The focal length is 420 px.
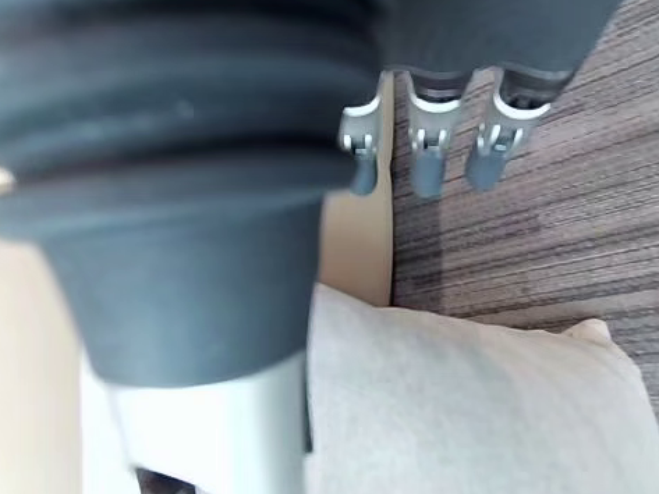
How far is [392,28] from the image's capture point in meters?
0.067

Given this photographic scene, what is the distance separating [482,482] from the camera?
14.9cm

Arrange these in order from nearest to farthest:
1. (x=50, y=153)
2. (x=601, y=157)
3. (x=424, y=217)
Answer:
1. (x=50, y=153)
2. (x=601, y=157)
3. (x=424, y=217)

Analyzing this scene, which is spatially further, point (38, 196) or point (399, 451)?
point (399, 451)

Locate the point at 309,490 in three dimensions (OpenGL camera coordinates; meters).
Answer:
(-0.006, -0.077, -0.128)

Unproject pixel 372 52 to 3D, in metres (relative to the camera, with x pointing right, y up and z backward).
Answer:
(0.006, 0.028, -0.063)

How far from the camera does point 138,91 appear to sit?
0.050 meters

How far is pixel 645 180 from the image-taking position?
403 millimetres

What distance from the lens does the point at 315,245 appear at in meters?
0.069

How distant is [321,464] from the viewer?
0.427ft

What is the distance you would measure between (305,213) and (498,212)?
18.67 inches

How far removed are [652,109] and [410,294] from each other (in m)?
0.322

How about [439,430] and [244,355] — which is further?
[439,430]

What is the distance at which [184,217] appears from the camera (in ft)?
0.176

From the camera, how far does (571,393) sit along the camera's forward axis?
0.726 feet

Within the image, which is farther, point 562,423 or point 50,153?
point 562,423

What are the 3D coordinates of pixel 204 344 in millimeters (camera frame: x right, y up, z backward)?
(-20, -15, -67)

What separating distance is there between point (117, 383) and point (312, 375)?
86 mm

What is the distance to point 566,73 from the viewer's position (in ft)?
0.273

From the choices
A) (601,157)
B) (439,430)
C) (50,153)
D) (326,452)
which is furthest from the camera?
(601,157)

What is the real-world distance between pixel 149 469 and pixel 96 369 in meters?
0.020

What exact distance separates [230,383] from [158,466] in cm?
2.0

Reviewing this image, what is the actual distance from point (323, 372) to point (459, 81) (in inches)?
4.04
